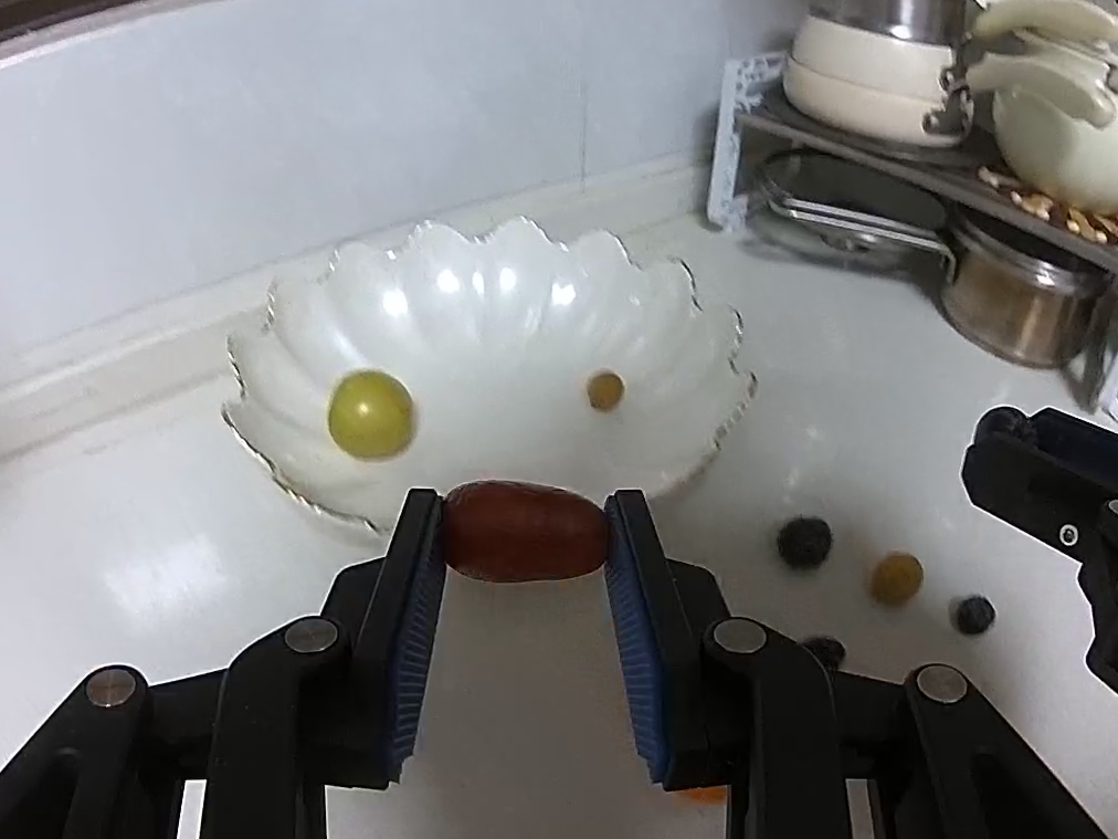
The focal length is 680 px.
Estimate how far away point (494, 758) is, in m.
0.236
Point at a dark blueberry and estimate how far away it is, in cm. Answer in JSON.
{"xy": [804, 544], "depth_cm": 30.3}
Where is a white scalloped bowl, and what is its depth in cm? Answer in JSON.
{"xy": [497, 329], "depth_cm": 46.6}
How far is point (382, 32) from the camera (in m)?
0.418
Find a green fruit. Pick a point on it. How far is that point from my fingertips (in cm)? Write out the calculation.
Where the fingertips would meet: at (521, 511), depth: about 13.1 cm
Green fruit: at (368, 405), depth: about 34.9 cm
Forward = object depth - fingertip depth = 34.9 - 13.1 = 21.8 cm
Right of the fingertips: about -8.1 cm
Down from the fingertips: about 0.3 cm
Straight-line distance = sqrt(forward^2 + right^2 + down^2) = sqrt(21.8^2 + (-8.1)^2 + 0.3^2) = 23.3 cm
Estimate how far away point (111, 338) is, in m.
0.399
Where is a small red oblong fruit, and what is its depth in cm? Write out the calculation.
Location: (497, 530)
Edges: (524, 483), (524, 580)
Span in pixels = 580 - 483 = 97 px
Real span: about 1.7 cm
Distance from the camera = focal length * real span / span in pixels = 680 * 1.7 / 97 = 11.9 cm
